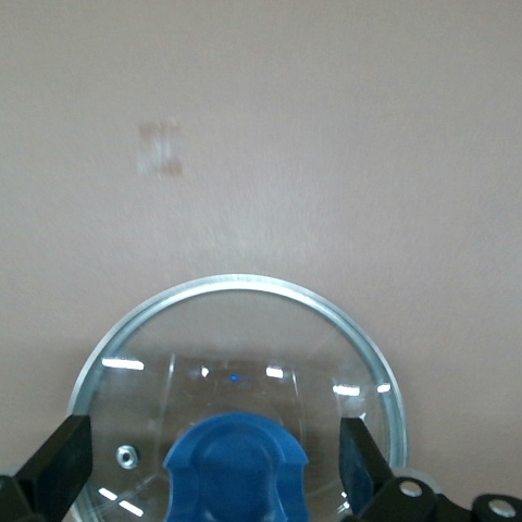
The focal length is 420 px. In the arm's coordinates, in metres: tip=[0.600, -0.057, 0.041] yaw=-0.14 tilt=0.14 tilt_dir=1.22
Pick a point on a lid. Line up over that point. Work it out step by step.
Lid: at (216, 345)
Going straight down, the gripper lands at: (217, 419)
Error right in the image ≈ -0.002 m
Error up in the image ≈ 0.024 m
Image right, in the arm's axes = (cos(yaw), sin(yaw)) = (cos(-0.14), sin(-0.14)) = (0.990, -0.140)
Image up, in the arm's axes = (-sin(yaw), cos(yaw)) = (0.140, 0.990)
Move = error right × image right + error up × image up = -0.002 × (0.990, -0.140) + 0.024 × (0.140, 0.990) = (0.001, 0.024) m
New position = tip + move = (0.600, -0.057) + (0.001, 0.024) = (0.601, -0.033) m
Distance to move = √(0.001² + 0.024²) = 0.024 m
Already lined up (within 0.02 m)? 0.024 ≥ 0.02, so no
